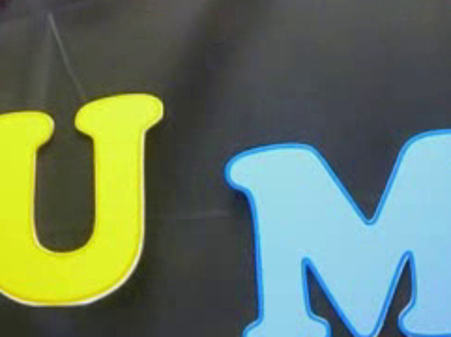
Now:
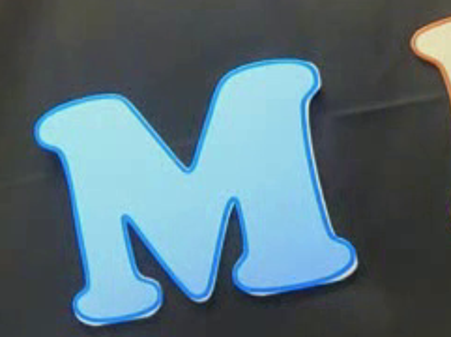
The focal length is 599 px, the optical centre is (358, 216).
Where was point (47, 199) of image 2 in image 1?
[229, 235]
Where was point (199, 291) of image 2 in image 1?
[366, 332]
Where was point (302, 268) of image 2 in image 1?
out of view
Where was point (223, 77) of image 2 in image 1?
[408, 141]
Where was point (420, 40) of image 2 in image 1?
out of view
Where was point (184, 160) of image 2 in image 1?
[367, 213]
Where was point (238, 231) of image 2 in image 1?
[409, 281]
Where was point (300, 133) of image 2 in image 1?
out of view
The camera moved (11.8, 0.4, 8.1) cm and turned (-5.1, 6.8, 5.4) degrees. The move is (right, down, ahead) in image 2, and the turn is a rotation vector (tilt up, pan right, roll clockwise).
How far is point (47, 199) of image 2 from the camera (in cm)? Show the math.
Same point in image 1: (229, 235)
Lens distortion: too large to triangulate
Depth ~ 63.9 cm
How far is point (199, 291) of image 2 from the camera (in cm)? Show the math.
Same point in image 1: (366, 332)
Lens distortion: too large to triangulate
Depth ~ 66.0 cm
